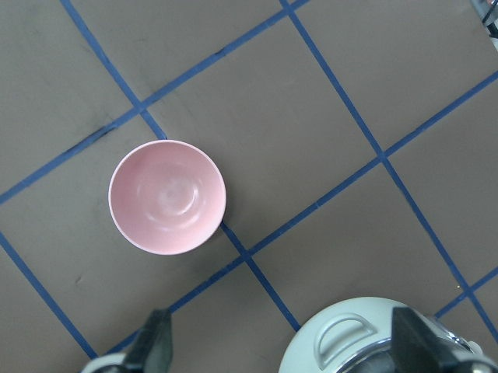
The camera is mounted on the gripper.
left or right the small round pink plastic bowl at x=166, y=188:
left
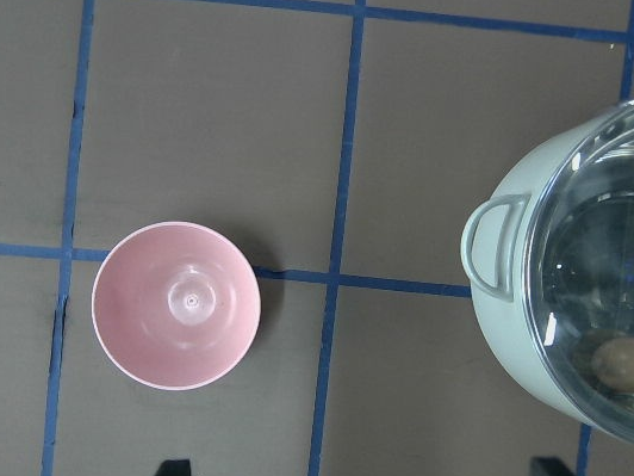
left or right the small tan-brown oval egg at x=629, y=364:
right
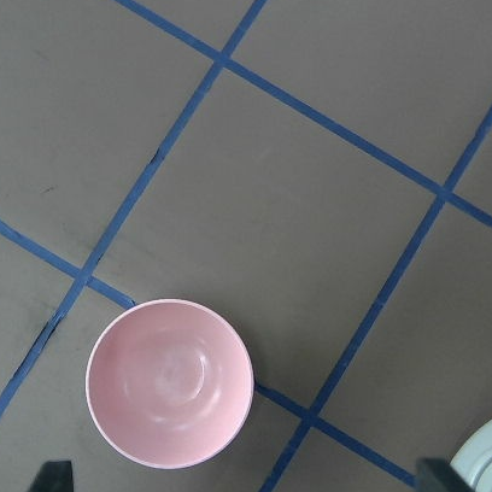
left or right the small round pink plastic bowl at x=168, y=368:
left
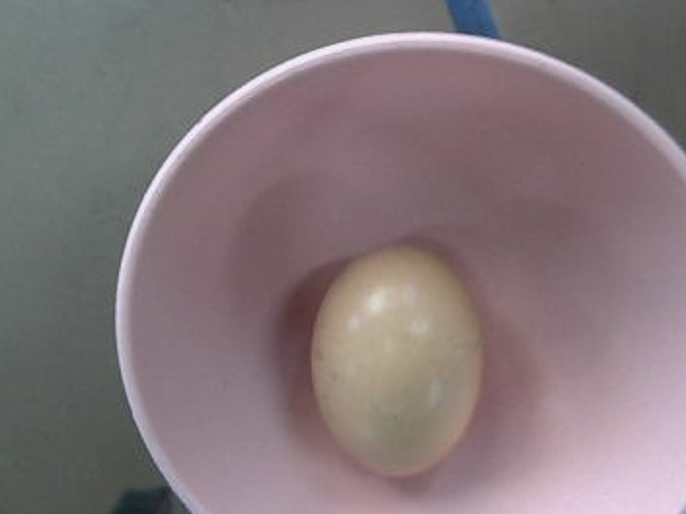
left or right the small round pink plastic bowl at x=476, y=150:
right
